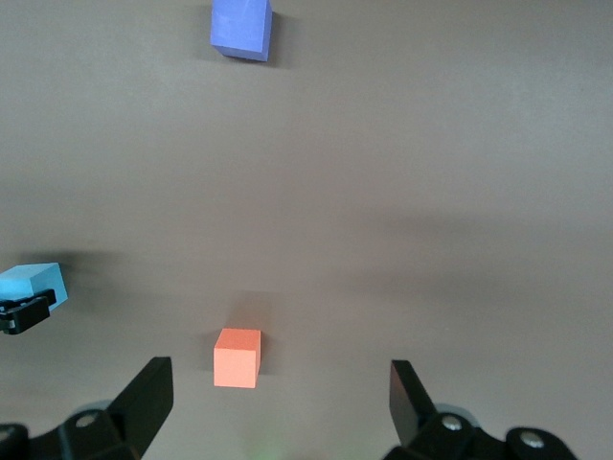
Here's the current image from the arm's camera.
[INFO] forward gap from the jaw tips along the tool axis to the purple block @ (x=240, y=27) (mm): 282
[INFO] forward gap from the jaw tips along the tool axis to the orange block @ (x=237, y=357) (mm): 351
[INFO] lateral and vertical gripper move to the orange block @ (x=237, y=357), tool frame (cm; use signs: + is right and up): (-8.9, -16.3)
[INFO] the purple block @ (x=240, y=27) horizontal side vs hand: left
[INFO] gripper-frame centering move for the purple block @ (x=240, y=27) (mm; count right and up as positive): (-63, 258)
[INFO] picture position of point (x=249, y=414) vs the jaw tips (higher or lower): lower
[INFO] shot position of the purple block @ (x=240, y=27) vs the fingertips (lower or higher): higher
